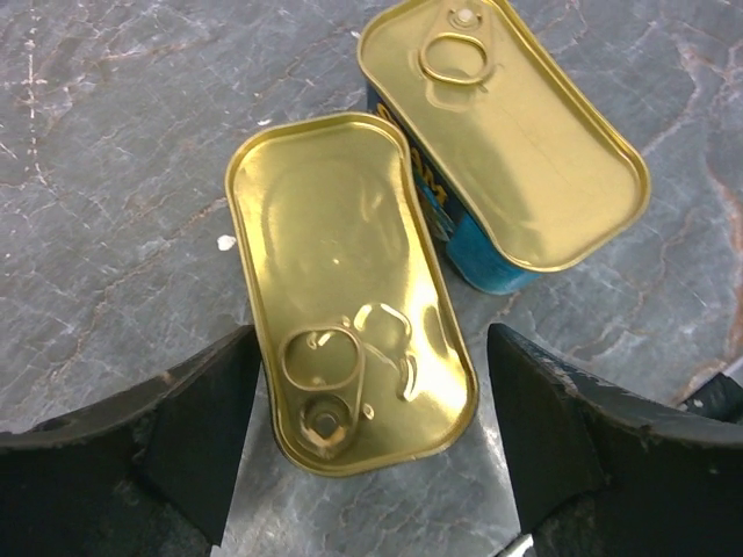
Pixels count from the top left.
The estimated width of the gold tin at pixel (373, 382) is 5.3 centimeters.
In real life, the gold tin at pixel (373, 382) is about 9.9 centimeters long.
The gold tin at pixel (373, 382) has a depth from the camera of 12.1 centimeters.
